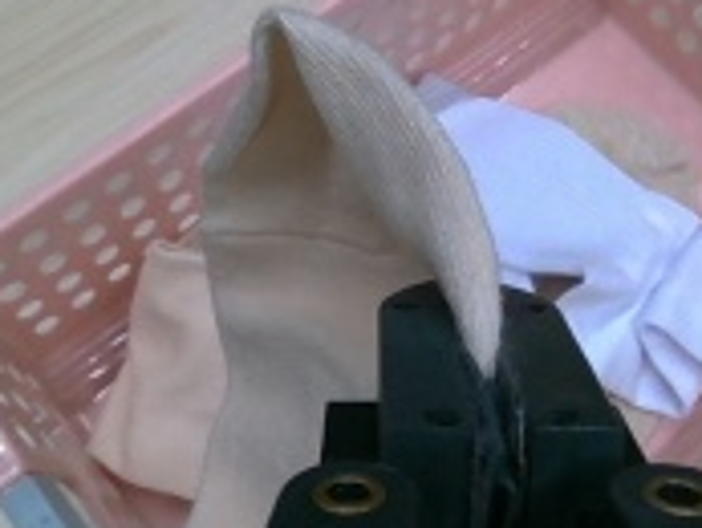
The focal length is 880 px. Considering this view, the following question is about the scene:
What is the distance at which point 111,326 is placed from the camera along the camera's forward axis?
322 millimetres

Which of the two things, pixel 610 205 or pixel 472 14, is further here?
pixel 472 14

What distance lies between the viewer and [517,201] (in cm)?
31.4

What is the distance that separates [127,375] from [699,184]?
0.745 feet

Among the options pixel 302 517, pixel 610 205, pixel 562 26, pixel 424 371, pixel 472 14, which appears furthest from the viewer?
pixel 562 26

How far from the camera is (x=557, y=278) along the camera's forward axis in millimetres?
296

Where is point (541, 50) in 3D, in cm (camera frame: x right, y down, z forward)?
(7.9, -8.7, 36.4)

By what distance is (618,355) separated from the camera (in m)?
0.29

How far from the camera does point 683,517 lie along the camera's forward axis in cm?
6.8

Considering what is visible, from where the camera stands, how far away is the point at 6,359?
28.1 cm

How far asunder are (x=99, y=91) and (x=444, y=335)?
295 millimetres

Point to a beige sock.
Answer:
[338,233]

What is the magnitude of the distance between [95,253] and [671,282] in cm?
19.6

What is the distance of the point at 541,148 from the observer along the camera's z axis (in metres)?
0.33

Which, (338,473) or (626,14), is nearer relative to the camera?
(338,473)

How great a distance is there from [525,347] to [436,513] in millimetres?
24

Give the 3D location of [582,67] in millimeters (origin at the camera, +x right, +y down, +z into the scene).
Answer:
(95, -80, 362)

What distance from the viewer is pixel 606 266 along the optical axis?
291 mm
